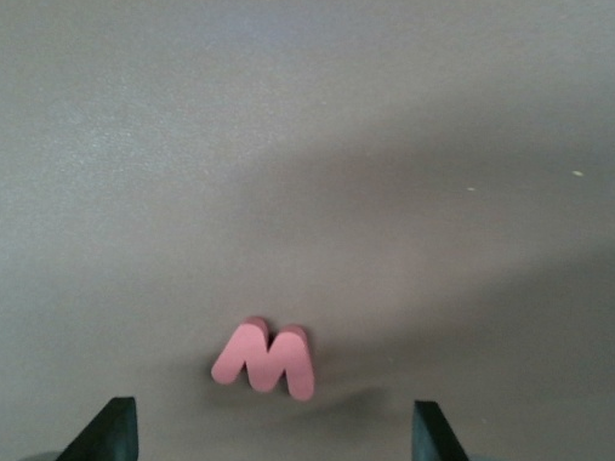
Straight-line distance, point (484, 411) to point (580, 143)? I need it in cm. Tell me briefly.

roughly 9.7 cm

Depth of point (519, 456) from the viewer? I need it in cm. Answer in a sentence.

Its depth is about 16.8 cm.

Find the distance between point (567, 137) and the camera. I need it in cm. Answer in a sentence.

It's about 14.8 cm away.

What's the distance to point (78, 364) from the camera position? I need it in cm. Answer in a sentence.

That's 17.7 cm.

Work out how far point (484, 411) is from the camera's viewpoint. I need it in cm. Tell me briefly.

Roughly 16.6 cm from the viewpoint.

